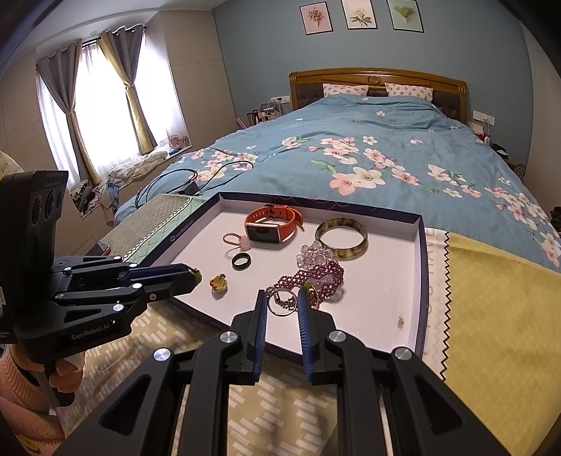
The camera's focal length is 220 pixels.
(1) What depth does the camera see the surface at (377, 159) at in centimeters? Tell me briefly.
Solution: About 64.4 centimetres.
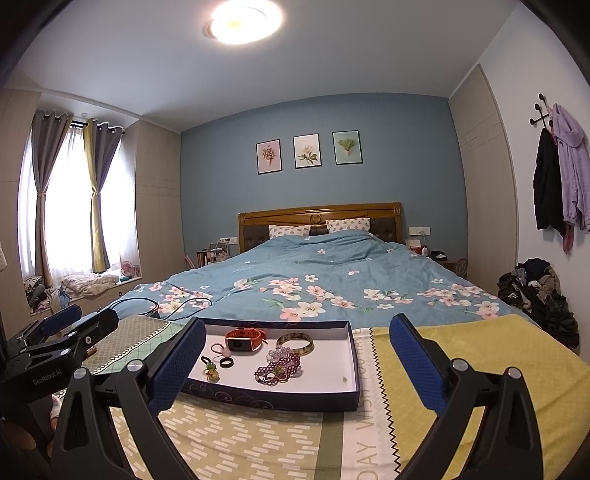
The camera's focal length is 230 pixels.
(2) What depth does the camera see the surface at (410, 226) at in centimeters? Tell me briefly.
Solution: About 223.3 centimetres.
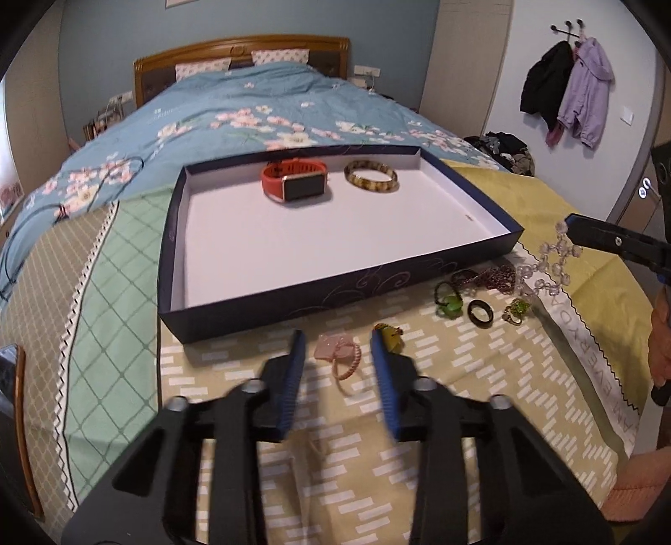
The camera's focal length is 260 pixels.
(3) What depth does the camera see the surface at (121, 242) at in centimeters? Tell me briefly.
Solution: About 17.6 centimetres.
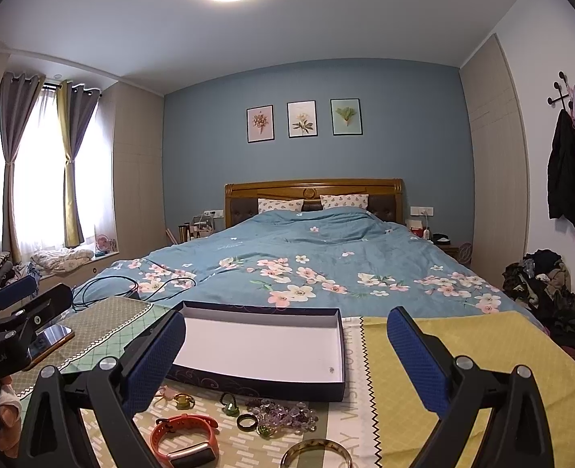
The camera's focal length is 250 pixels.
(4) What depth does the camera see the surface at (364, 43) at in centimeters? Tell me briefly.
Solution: About 180.9 centimetres.
